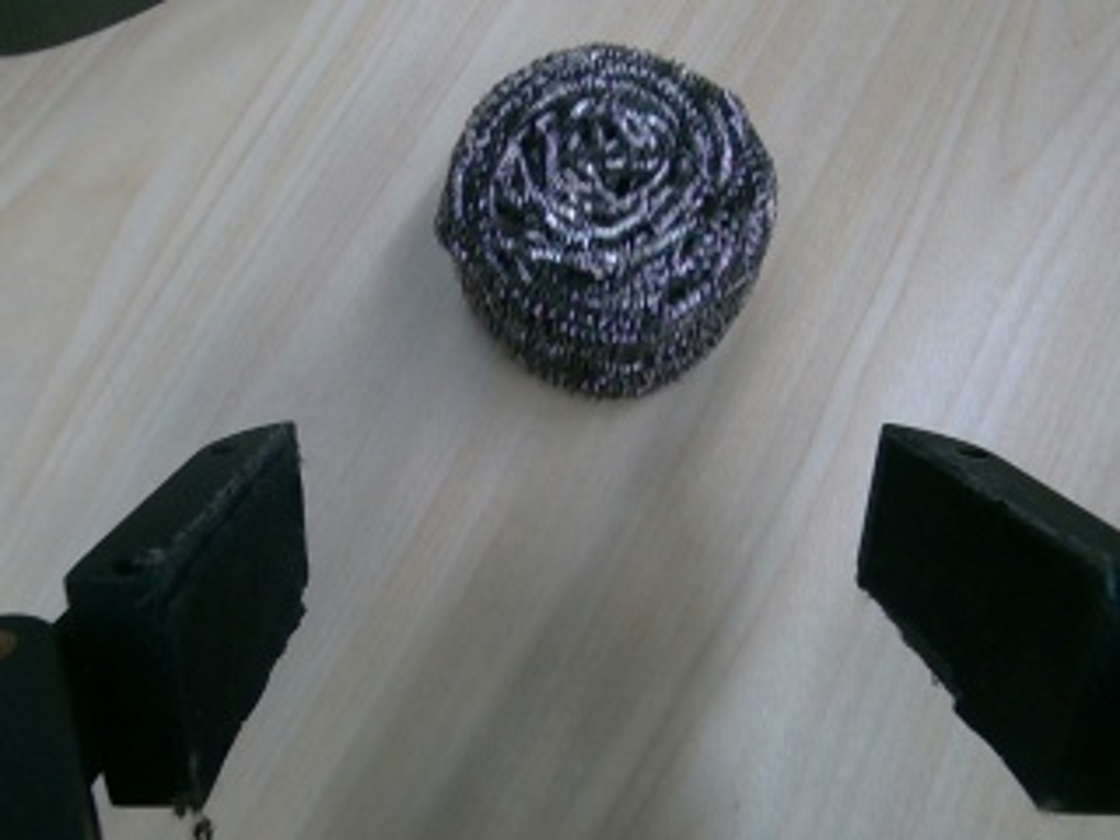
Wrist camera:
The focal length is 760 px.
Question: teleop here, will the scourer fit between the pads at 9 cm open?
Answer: yep

